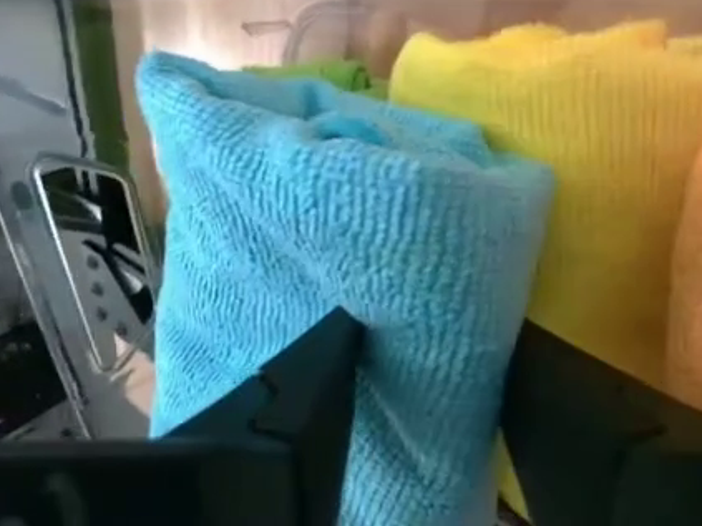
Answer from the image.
Q1. Up-down offset from the TCP line to the blue towel at x=352, y=206, per the wrist camera in centimetres?
A1. up 3.2 cm

Q2. how much to nudge the hand left or right for the blue towel at x=352, y=206
Answer in centimetres.
A2. left 1.3 cm

Q3. What's the distance from my viewpoint to the blue towel at x=352, y=206 in centimetres?
A3. 8.1 cm

